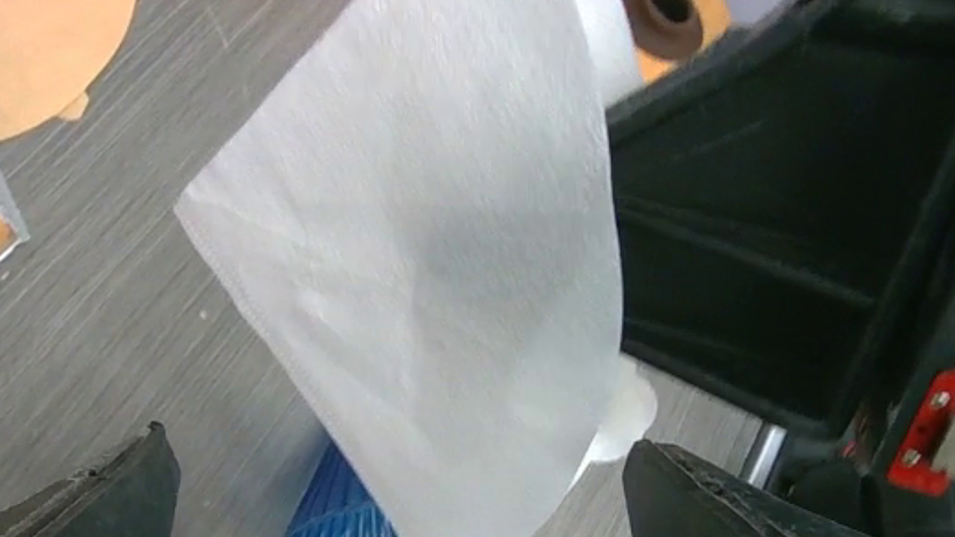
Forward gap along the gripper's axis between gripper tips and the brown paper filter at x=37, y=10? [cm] Approx. 31.5 centimeters.
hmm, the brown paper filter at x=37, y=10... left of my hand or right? Going by the photo, left.
